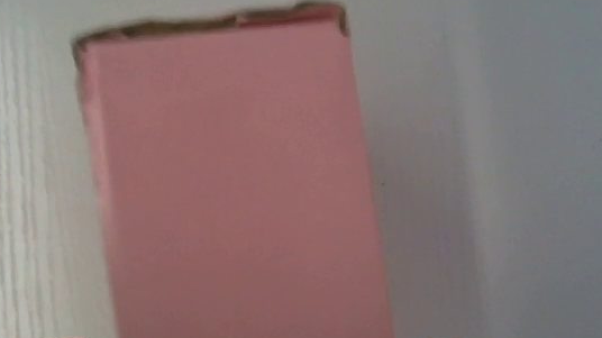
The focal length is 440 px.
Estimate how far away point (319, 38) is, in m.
0.071
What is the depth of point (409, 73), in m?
0.166
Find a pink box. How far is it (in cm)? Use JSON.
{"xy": [224, 124], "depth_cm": 7.1}
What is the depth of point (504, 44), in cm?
16.8
